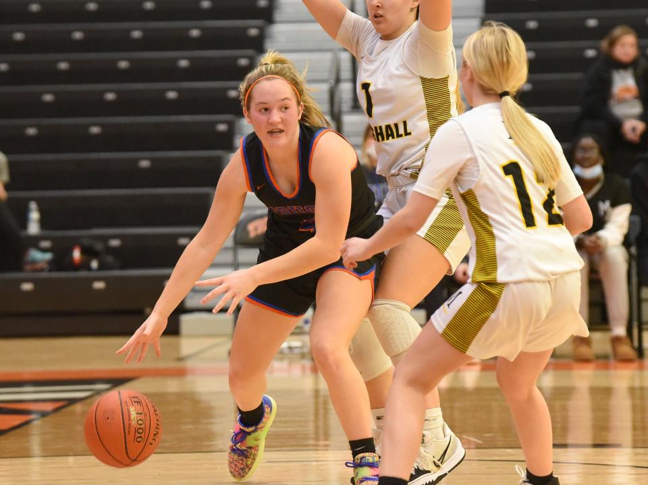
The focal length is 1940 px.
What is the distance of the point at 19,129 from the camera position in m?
20.8

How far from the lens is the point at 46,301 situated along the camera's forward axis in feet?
56.9

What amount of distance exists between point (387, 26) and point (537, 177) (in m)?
1.64

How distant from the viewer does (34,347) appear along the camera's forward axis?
1595 centimetres

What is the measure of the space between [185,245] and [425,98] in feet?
39.2

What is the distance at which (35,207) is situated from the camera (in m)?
19.0

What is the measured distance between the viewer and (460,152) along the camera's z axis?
5.15 m

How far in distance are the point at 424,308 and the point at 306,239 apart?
8.26 metres

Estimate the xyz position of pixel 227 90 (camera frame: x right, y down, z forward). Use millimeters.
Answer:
(-1056, -1668, 21281)

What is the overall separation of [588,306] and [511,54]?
33.2ft

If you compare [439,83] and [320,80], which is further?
[320,80]

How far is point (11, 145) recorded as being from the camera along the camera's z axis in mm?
20937

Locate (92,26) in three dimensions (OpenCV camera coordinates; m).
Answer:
(-2.76, -2.58, 23.14)

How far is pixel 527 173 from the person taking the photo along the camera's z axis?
204 inches

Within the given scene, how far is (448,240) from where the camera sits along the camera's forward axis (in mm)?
6406

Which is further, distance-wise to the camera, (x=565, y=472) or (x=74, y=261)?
(x=74, y=261)

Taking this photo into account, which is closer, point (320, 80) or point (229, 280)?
point (229, 280)

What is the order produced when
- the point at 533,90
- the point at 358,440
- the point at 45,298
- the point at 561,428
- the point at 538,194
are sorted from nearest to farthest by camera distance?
the point at 538,194 < the point at 358,440 < the point at 561,428 < the point at 45,298 < the point at 533,90

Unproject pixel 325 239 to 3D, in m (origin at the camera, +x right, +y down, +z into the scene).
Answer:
(0.01, -0.01, 5.94)

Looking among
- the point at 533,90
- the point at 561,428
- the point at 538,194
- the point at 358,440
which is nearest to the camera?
the point at 538,194

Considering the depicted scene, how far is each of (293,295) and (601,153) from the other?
7363 mm

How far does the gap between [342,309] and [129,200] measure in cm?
1354

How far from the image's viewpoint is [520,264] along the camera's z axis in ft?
16.5
